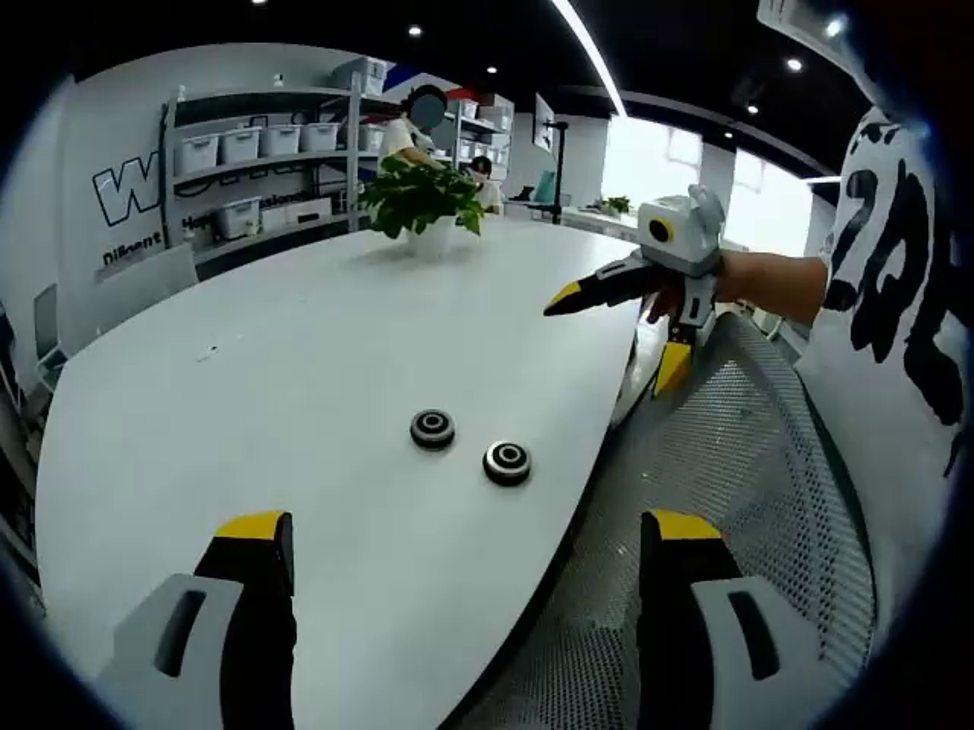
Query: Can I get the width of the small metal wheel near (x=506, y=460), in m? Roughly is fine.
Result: About 0.04 meters across.
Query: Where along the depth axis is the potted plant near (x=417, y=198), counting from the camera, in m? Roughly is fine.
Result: Roughly 0.76 meters from the viewpoint.
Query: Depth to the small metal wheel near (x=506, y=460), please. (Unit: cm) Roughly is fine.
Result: It's about 28 centimeters away.
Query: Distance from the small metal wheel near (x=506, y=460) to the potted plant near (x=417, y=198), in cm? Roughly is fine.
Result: Just about 75 centimeters.
